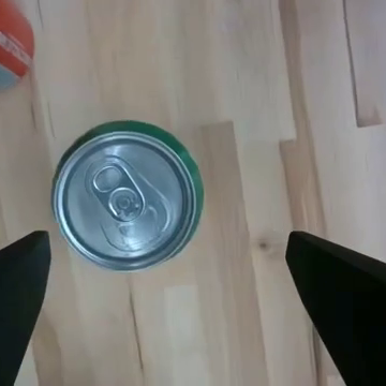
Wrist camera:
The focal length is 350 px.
The horizontal and vertical correction to target the green can seen at 125,198 is 2 centimetres to the left and 1 centimetre up.
The remaining forward travel before the fingers are even with the green can seen at 125,198 is 3 centimetres.
